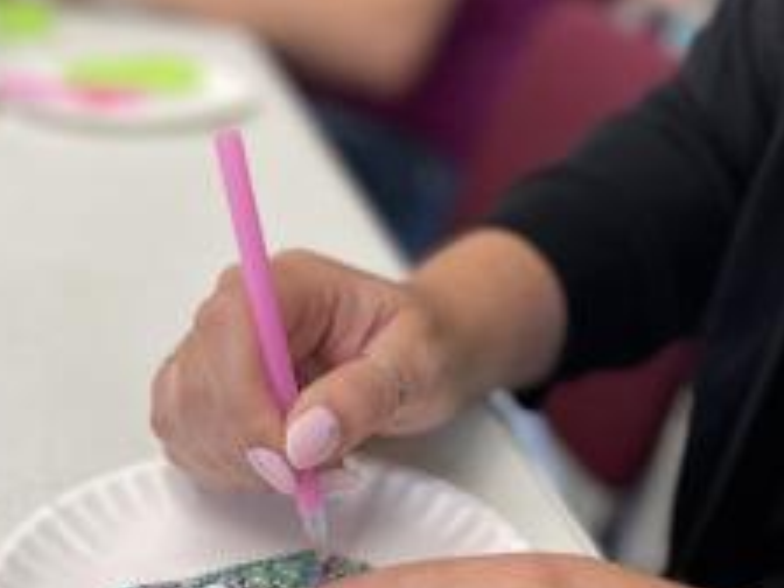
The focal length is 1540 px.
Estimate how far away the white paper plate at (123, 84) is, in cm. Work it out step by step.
Endpoints: (0, 92), (252, 93)
True span ≈ 18.3 cm
Span in pixels = √((252 − 0)² + (93 − 92)²) = 252 px
Depth = focal length × true span ÷ span in pixels = 1540 × 18.3 ÷ 252 = 111.8 cm
